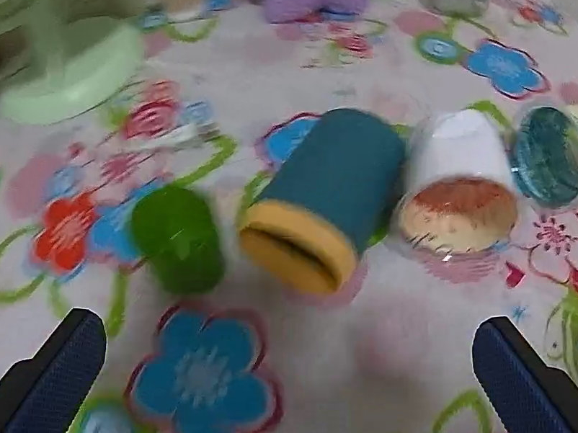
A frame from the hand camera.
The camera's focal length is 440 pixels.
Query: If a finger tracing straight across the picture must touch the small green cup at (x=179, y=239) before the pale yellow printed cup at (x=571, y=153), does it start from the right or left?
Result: left
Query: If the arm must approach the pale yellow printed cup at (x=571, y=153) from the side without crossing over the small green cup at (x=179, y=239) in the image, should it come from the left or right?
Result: right
